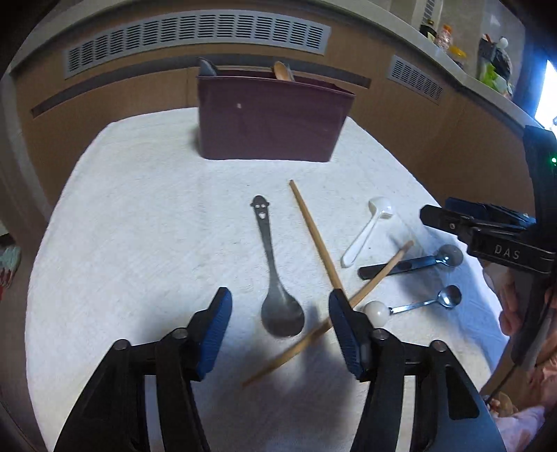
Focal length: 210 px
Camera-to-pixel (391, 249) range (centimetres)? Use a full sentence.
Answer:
The distance between the lens and pixel (391, 249) is 20 centimetres.
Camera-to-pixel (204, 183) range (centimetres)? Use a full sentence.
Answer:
The distance between the lens and pixel (204, 183) is 21 centimetres.
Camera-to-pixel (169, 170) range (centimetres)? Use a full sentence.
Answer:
The distance between the lens and pixel (169, 170) is 22 centimetres.
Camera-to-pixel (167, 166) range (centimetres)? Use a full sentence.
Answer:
The distance between the lens and pixel (167, 166) is 22 centimetres.
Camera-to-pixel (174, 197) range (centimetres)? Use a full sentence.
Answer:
The distance between the lens and pixel (174, 197) is 19 centimetres.
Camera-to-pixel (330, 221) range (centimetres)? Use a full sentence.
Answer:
The distance between the lens and pixel (330, 221) is 21 centimetres.
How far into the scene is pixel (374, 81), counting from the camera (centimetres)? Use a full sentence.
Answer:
Pixel (374, 81) appears at a camera distance of 42 centimetres.
